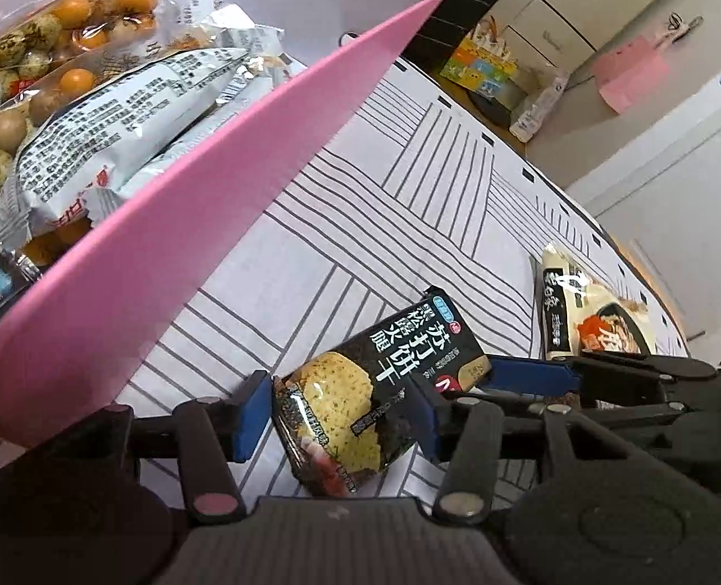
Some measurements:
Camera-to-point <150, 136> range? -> 0.102 m.
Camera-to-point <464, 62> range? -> 1.365 m.
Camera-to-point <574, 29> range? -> 1.232 m.
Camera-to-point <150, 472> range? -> 0.115 m.
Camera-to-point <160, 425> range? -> 0.082 m.
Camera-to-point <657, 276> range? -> 1.237 m.
